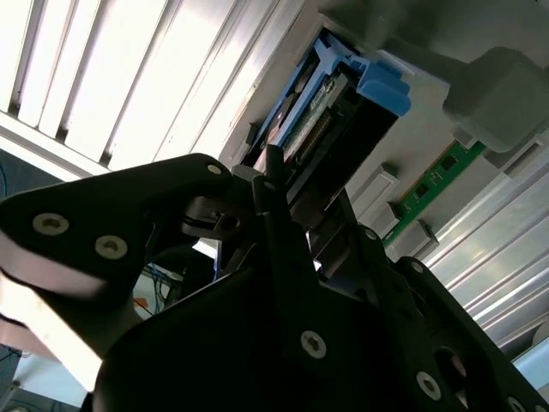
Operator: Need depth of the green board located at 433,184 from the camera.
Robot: Approximately 0.270 metres.
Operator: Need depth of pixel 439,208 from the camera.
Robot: Approximately 0.301 metres.
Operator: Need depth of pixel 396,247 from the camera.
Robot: Approximately 0.311 metres.
